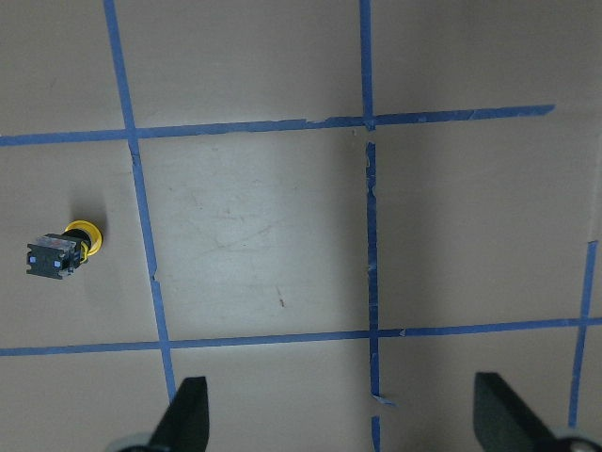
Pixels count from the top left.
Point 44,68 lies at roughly 16.7 inches from the camera.
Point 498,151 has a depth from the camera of 17.6 inches.
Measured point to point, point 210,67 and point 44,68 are 6.3 inches apart.
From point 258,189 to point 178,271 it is 5.1 inches.
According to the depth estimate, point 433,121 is 17.3 inches from the camera.
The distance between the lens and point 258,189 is 18.0 inches.
